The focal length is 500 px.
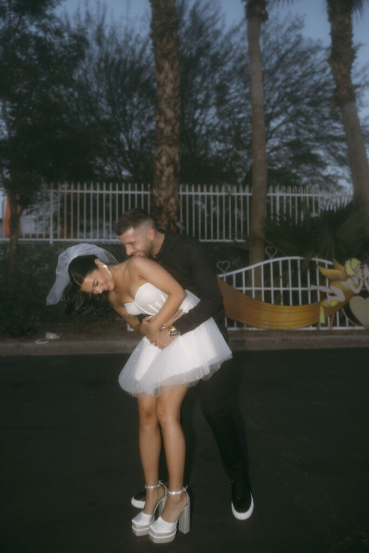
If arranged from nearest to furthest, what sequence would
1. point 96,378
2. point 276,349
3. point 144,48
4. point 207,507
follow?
point 207,507
point 96,378
point 276,349
point 144,48

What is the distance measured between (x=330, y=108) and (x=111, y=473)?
1127cm

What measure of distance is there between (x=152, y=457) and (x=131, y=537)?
400mm

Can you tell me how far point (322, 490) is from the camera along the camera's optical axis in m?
3.06

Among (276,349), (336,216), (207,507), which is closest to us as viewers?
(207,507)

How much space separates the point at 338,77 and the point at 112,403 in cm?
1051

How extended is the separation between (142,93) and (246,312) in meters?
11.5

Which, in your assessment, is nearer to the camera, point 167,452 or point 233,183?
point 167,452

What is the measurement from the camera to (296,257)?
977 cm

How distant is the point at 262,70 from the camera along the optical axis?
730 inches

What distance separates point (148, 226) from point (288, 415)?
8.65ft

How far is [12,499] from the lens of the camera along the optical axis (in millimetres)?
2979

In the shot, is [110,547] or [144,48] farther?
[144,48]

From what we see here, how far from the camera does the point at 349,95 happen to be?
12.1 meters

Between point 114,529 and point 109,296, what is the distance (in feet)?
4.13

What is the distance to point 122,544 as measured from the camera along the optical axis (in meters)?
2.49

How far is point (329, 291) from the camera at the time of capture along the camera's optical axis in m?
9.46

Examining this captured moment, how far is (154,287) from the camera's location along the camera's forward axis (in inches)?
106

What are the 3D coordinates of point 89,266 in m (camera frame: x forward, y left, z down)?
(2.70, 0.51, -0.05)

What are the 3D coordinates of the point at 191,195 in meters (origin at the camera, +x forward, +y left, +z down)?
(14.15, -0.20, -2.30)

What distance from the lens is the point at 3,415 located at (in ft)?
15.4

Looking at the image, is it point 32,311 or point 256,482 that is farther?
point 32,311

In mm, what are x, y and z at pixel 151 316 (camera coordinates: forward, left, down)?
(2783, 183, 221)
